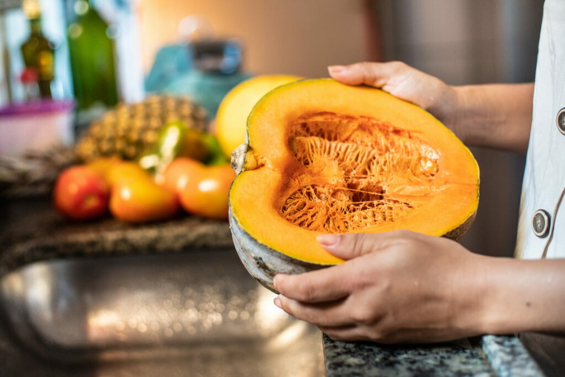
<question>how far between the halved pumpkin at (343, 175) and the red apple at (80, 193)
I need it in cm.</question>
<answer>42</answer>
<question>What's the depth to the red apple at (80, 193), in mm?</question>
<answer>989</answer>
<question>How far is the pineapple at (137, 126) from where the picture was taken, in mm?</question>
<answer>1169</answer>
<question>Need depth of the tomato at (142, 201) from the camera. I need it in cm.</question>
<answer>97</answer>
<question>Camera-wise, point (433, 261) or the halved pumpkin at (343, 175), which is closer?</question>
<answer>point (433, 261)</answer>
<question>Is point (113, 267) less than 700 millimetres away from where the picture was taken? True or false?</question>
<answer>false</answer>
